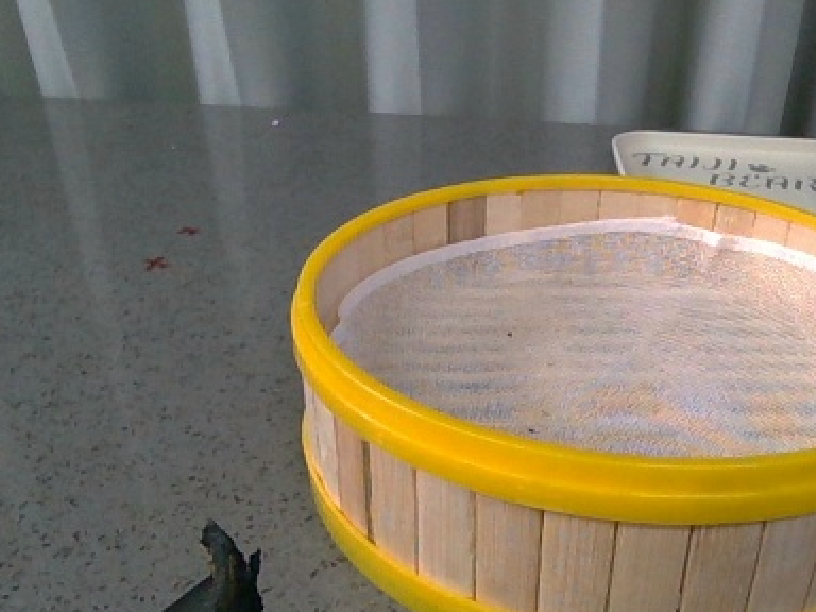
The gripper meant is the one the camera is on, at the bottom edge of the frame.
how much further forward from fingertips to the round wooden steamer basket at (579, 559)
8.1 cm

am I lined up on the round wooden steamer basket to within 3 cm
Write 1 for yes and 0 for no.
0

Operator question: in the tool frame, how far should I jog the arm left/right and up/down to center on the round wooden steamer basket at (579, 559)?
right 0.4 cm; down 6.3 cm

